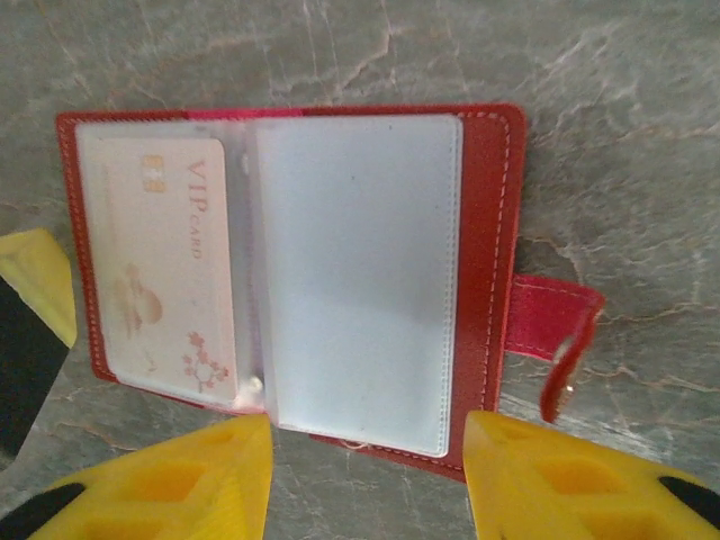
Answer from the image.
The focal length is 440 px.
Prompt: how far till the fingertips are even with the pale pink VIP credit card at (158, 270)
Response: roughly 0.065 m

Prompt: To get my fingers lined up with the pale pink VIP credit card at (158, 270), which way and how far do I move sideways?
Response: 0.071 m to the left

